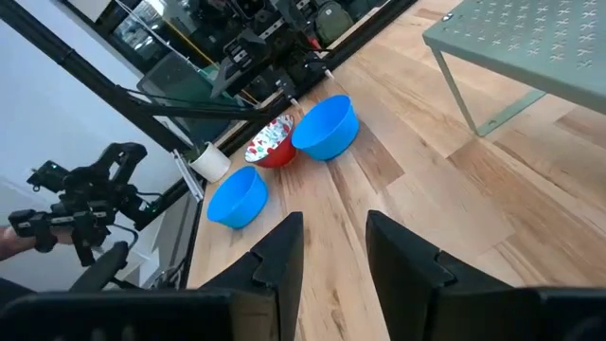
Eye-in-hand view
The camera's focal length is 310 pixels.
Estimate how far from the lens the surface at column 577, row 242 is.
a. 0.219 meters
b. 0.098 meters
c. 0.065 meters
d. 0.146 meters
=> a
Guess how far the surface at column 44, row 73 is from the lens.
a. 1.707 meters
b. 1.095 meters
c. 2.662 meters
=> c
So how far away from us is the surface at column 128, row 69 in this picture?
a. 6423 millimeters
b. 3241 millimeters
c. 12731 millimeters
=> b
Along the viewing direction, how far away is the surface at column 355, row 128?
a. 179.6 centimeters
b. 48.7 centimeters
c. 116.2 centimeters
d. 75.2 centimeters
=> b
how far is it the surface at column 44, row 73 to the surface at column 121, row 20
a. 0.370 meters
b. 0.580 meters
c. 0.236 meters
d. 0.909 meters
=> d
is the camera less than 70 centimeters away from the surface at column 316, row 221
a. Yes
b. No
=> a
